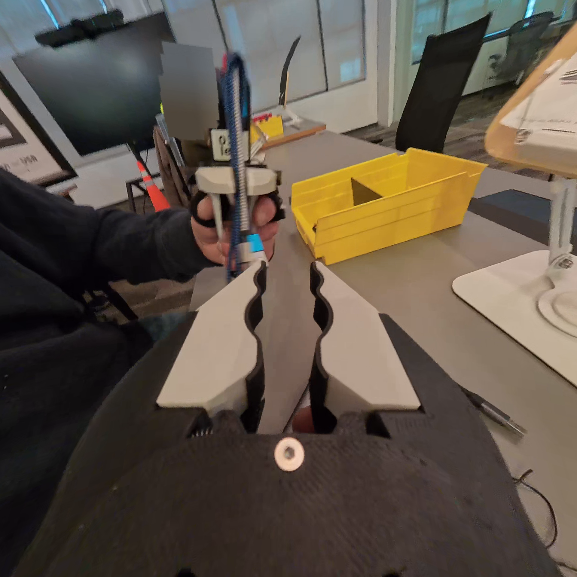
(1) Is it the case that the point at (38, 3) lies farther from the camera than the point at (417, 364)?
(1) No
(2) Yes
Solution: 2
(2) What's the depth of the point at (64, 36) in this frame?
(1) 2.48m
(2) 1.26m
Solution: 1
(3) distance camera the point at (406, 349)
(1) 0.12m
(2) 0.20m
(3) 0.08m
Solution: 3
